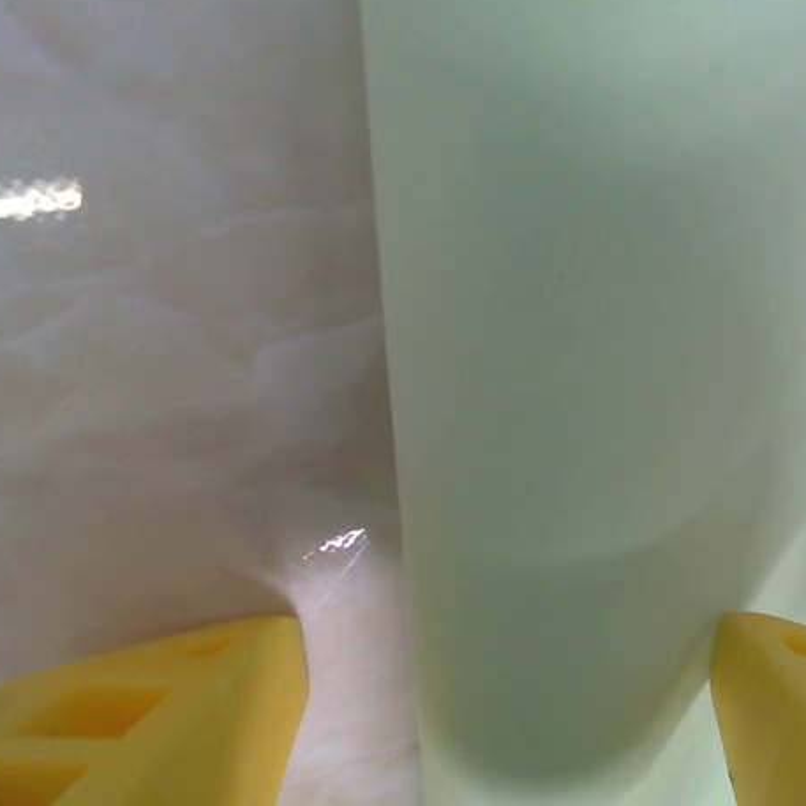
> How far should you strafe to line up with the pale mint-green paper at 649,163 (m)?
About 0.017 meters right.
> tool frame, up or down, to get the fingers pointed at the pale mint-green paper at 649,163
Go up.
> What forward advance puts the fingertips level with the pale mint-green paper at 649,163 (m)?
About 0.016 meters along the axis.
